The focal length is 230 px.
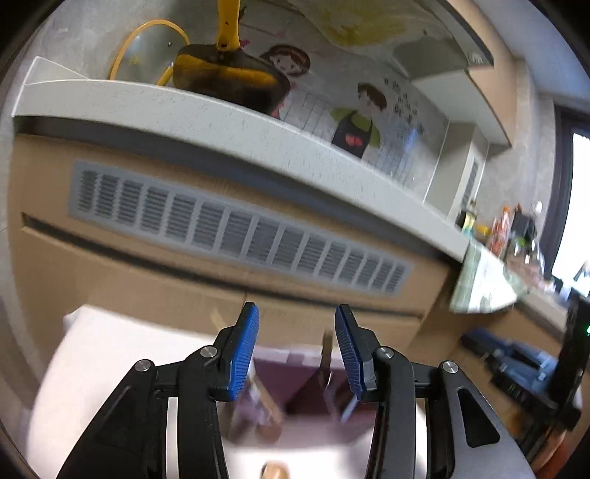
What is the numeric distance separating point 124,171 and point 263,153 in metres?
0.17

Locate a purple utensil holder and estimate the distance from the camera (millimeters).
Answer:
[295,383], 220 millimeters

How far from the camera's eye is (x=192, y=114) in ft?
0.61

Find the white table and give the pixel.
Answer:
(111, 368)

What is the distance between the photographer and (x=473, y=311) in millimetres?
449

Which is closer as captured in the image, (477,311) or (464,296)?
(464,296)

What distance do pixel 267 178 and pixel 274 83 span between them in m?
0.27

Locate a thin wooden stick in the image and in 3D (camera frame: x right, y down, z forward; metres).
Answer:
(326, 350), at (0.034, 0.111, 0.231)

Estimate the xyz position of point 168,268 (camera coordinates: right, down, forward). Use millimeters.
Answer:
(-170, 26, 269)

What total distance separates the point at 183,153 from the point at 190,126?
39 millimetres

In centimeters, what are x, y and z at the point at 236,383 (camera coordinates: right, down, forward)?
(-2.1, 4.8, 7.0)

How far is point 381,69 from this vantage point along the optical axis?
721 millimetres

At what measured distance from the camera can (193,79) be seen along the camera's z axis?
0.32 metres

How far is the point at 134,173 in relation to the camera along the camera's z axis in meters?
0.21

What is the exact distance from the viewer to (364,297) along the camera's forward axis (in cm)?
38.0

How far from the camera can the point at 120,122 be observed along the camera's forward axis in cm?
16.1

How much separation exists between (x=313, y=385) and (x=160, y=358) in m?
0.20

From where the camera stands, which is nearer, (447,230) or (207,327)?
(207,327)

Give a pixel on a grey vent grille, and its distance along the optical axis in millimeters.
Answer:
(235, 228), 272 millimeters

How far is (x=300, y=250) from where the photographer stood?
12.16 inches

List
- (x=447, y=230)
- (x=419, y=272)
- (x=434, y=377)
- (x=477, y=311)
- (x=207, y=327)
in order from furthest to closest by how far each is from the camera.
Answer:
(x=477, y=311) > (x=419, y=272) > (x=447, y=230) > (x=207, y=327) > (x=434, y=377)
